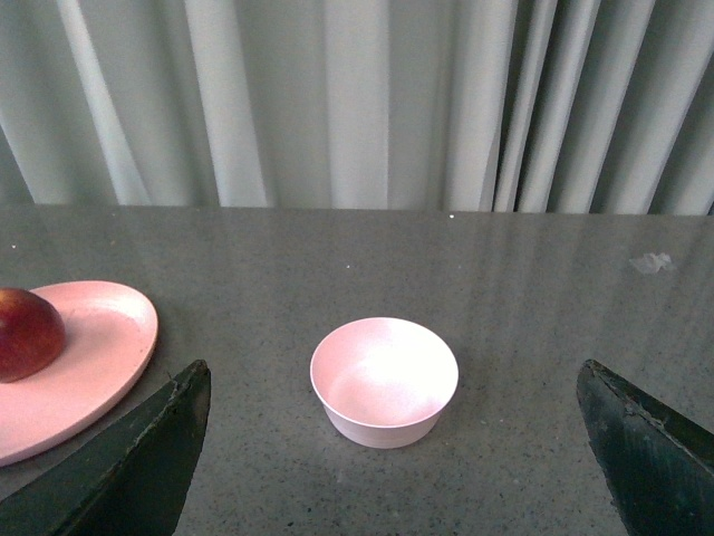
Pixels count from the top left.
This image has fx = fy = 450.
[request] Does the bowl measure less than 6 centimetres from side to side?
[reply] Nope
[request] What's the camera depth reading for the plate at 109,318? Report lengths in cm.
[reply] About 48.9 centimetres
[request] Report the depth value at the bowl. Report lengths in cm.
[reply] About 42.4 centimetres
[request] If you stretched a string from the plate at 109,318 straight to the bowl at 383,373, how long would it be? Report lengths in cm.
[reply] About 30.9 centimetres
